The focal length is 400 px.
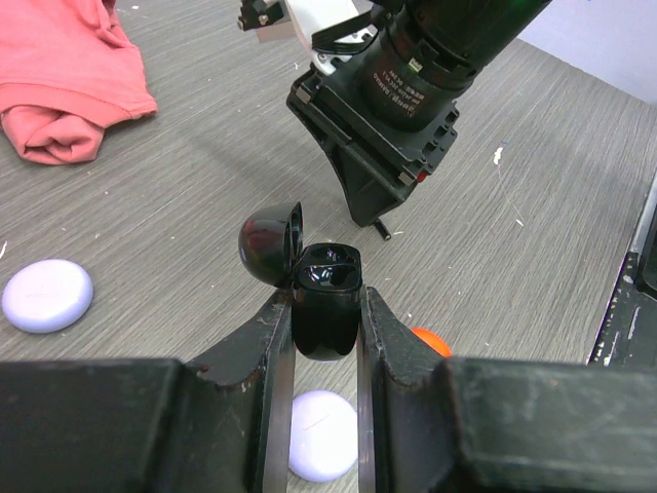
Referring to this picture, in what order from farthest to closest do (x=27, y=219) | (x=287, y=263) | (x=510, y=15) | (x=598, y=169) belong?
(x=598, y=169) → (x=27, y=219) → (x=510, y=15) → (x=287, y=263)

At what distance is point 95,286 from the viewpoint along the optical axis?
0.273m

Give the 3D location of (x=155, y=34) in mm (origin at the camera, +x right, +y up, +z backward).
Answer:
(-196, 241, -450)

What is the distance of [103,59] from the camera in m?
0.358

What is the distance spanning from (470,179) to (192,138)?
270 millimetres

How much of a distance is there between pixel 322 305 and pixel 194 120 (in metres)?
0.327

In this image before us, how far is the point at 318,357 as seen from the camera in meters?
0.122

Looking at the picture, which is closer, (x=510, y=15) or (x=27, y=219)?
(x=510, y=15)

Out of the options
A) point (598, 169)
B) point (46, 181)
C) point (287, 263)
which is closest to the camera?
point (287, 263)

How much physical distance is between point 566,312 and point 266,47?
0.419m

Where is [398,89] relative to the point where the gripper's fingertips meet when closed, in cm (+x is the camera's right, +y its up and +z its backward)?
(4.0, 10.2, -6.5)

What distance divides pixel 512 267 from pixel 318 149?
0.205 m

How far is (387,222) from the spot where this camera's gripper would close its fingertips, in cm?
21.0

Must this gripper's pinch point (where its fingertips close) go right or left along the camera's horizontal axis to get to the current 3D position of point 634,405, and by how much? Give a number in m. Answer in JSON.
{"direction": "right", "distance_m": 0.027}

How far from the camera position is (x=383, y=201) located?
0.942 feet

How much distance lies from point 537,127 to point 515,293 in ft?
0.810

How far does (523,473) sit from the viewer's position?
0.029 m

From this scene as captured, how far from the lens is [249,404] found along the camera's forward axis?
0.061m

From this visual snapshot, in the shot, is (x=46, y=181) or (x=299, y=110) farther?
(x=46, y=181)

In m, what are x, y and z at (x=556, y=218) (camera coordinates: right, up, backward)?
(0.221, 0.029, -0.387)

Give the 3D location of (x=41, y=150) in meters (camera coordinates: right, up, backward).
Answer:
(-0.228, 0.078, -0.316)

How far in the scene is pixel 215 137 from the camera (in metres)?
0.373

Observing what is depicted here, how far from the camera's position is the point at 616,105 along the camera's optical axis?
53.2cm

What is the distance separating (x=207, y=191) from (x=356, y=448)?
22.7cm

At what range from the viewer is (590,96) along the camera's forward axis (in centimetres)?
53.5

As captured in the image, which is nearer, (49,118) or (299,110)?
(299,110)

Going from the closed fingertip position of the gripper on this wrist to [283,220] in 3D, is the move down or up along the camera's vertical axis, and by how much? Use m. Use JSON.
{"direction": "up", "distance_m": 0.025}
